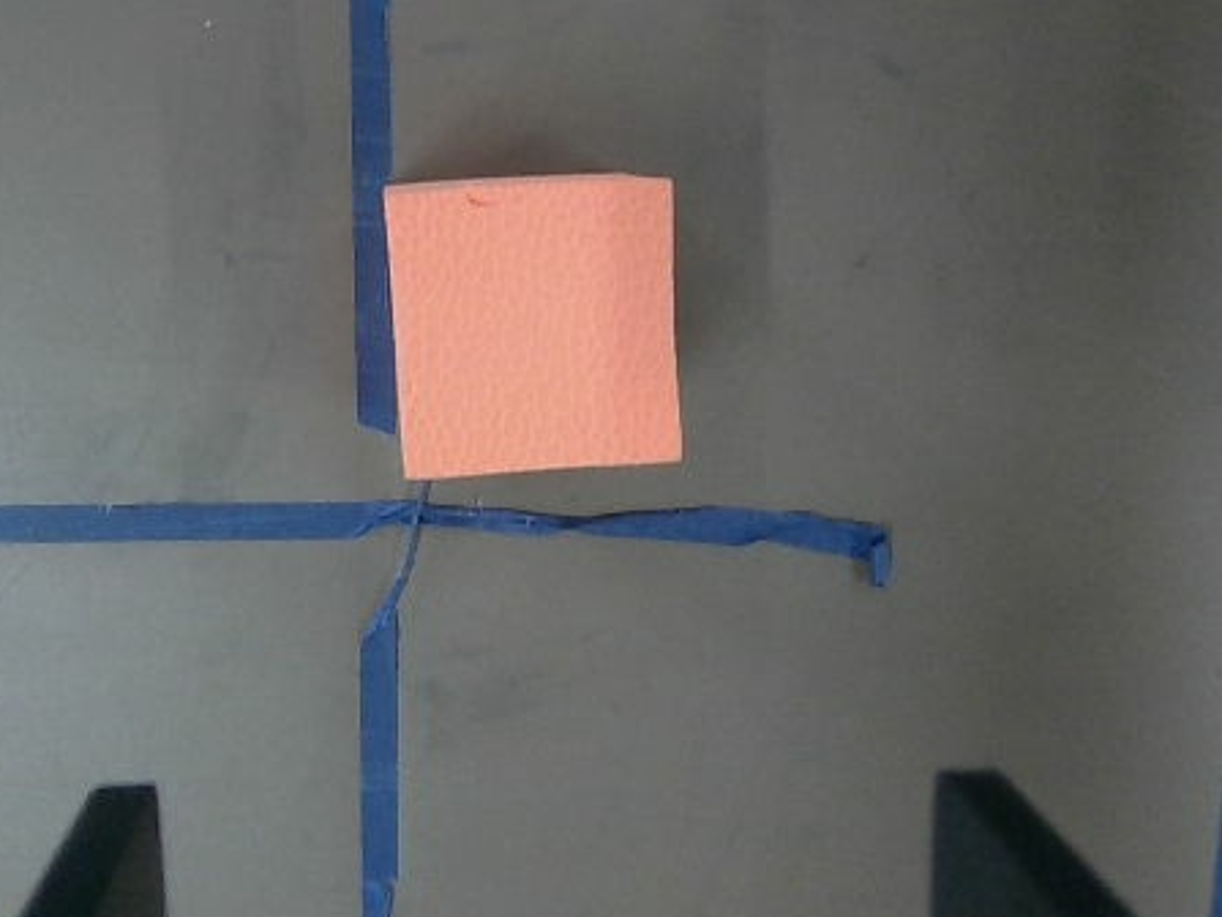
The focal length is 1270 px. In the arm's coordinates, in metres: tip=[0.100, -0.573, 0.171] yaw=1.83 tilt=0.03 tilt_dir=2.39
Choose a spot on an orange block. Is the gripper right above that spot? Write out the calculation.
Orange block: pixel (533, 285)
Where the gripper would land: (478, 503)
Offset right in the picture ~ 0.010 m
Offset up in the picture ~ 0.061 m
Picture right, in the arm's axes = (cos(yaw), sin(yaw)) = (cos(1.83), sin(1.83)) = (-0.256, 0.967)
Picture up, in the arm's axes = (-sin(yaw), cos(yaw)) = (-0.967, -0.256)
Move = offset right * picture right + offset up * picture up = 0.010 * (-0.256, 0.967) + 0.061 * (-0.967, -0.256) = (-0.062, -0.006) m
Goal = tip + move = (0.100, -0.573) + (-0.062, -0.006) = (0.038, -0.579) m
Distance to move = sqrt((-0.062)**2 + (-0.006)**2) = 0.062 m
Lined up (within 0.02 m)? 0.062 >= 0.02, so no
